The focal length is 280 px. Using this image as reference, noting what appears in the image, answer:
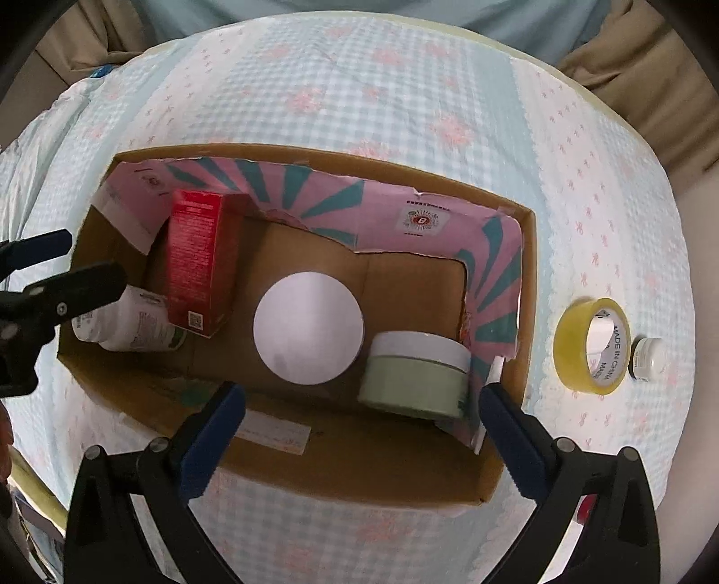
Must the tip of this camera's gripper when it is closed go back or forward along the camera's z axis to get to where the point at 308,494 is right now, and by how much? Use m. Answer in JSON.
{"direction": "back", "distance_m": 0.028}

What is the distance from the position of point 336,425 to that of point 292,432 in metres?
0.04

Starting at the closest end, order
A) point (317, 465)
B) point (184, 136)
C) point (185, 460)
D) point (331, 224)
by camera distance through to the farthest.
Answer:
point (185, 460)
point (317, 465)
point (331, 224)
point (184, 136)

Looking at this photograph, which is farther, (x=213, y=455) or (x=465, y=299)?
(x=465, y=299)

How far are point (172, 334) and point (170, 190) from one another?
0.381 ft

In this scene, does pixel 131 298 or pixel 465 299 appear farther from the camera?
pixel 465 299

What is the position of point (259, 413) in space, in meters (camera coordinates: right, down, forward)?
(-0.064, 0.070, 0.159)

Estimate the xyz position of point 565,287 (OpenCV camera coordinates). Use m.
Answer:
(0.200, -0.016, 0.213)

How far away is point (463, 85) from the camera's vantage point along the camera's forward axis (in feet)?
0.81

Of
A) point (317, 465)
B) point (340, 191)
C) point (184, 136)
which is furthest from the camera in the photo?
point (184, 136)

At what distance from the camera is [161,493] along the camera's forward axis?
44mm

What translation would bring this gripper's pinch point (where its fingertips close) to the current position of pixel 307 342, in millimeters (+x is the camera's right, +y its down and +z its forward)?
(-31, -14, 26)

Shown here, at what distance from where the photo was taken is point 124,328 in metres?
0.13

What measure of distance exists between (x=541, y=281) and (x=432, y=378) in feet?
0.51

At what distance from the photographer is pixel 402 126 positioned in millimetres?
233

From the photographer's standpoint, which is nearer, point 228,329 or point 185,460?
point 185,460

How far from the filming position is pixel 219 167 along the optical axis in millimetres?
141

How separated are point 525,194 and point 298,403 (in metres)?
0.28

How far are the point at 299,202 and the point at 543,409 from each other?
0.27 metres

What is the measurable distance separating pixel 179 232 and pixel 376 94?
0.24 metres

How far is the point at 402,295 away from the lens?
208mm

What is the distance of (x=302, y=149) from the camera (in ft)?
0.40

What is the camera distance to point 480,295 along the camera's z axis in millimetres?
175

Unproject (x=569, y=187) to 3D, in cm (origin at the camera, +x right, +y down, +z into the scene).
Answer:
(24.2, -13.4, 22.9)

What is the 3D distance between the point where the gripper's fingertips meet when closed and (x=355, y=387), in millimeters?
73

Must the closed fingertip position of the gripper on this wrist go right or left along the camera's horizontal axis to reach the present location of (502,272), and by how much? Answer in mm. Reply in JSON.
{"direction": "right", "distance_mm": 83}

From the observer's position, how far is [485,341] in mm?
154
